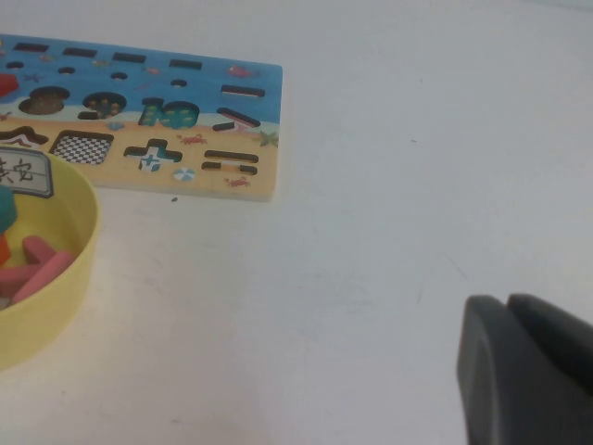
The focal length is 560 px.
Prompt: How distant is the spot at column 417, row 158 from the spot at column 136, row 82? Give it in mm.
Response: Approximately 225 mm.

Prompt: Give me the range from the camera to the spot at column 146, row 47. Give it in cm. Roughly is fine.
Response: 50 cm from the camera.

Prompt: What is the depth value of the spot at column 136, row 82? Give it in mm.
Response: 442 mm.

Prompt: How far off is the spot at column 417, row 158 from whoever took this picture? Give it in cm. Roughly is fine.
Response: 41 cm.

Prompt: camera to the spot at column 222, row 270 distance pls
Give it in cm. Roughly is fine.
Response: 30 cm from the camera.

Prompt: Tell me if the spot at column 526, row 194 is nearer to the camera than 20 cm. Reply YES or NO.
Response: NO.

